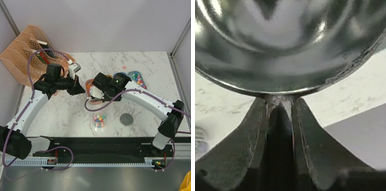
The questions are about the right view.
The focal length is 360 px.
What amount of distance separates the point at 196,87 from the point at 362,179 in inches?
16.20

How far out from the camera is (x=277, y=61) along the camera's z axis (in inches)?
4.90

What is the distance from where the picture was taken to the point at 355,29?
0.404 feet

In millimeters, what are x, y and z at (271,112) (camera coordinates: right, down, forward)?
(-6, 6, 120)

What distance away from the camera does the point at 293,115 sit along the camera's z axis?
11.8 centimetres

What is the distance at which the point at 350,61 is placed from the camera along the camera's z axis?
125 millimetres

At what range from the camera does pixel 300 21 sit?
0.397 ft

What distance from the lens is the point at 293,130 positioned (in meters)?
0.10

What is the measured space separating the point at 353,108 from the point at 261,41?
0.54 meters

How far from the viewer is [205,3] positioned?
12.1cm

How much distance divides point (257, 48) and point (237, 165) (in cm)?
5.5

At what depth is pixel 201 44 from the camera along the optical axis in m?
0.12

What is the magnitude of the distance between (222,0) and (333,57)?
1.71 inches

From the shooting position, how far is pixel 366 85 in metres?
0.60

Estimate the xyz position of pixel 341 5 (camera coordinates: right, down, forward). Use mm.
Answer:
(17, -31, 120)

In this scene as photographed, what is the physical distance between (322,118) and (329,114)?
0.052ft

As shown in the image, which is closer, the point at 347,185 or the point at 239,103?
the point at 347,185

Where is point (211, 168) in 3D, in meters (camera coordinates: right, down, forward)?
(-0.017, 0.015, 0.078)
